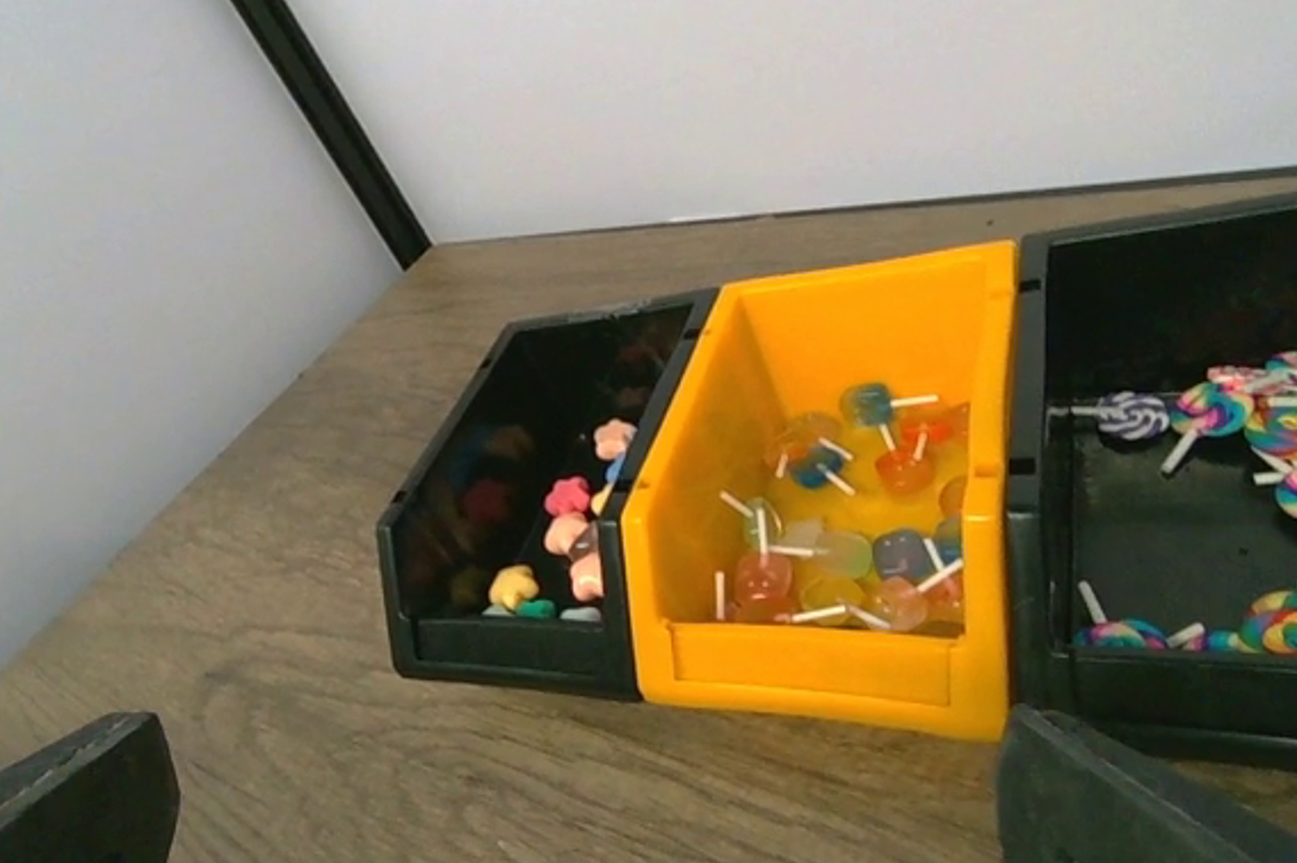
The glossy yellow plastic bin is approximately 12 cm in width.
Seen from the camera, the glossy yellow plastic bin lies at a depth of 36 cm.
